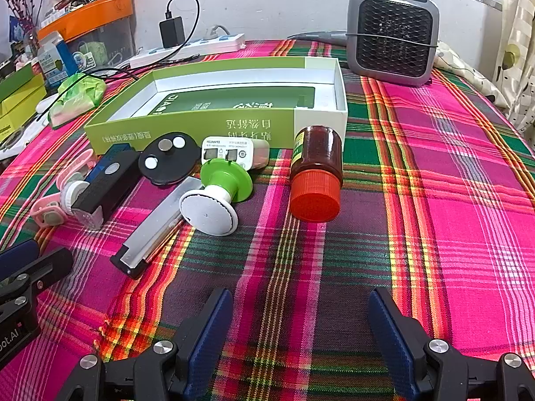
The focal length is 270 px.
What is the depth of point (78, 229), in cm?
15.1
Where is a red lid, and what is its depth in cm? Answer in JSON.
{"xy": [315, 190], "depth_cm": 13.5}
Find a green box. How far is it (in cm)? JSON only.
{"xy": [300, 91], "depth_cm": 27.2}
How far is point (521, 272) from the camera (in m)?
0.127
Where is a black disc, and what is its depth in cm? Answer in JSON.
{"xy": [171, 156], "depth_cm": 17.5}
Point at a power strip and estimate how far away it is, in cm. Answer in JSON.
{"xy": [227, 43], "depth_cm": 41.7}
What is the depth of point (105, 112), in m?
0.210
